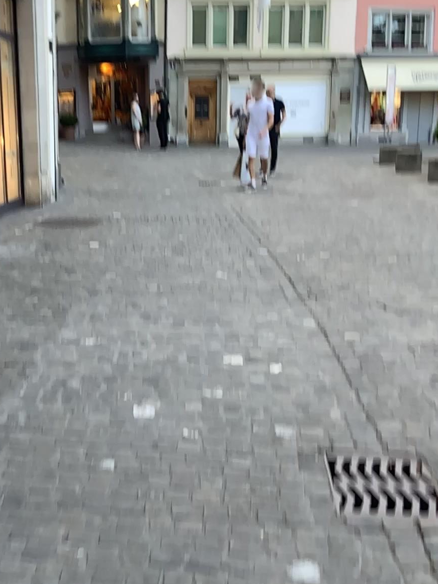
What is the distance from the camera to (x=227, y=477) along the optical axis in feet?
9.83

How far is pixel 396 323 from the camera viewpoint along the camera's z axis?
5.07m

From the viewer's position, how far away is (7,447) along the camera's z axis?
10.2 ft

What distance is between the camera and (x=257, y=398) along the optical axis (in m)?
3.83

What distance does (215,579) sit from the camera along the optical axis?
7.56ft

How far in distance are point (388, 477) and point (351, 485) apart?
0.55 feet

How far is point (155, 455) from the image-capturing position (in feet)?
10.3

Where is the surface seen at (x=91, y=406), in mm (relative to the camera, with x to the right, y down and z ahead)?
(-579, 518, 3608)

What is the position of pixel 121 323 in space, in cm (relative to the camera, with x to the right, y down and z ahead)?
(-60, 19, 487)

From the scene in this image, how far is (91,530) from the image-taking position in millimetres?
2539

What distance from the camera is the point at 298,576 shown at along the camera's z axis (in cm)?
236

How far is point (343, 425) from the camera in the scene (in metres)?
3.56

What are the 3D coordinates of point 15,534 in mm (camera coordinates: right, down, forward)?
(-636, 759, 2483)
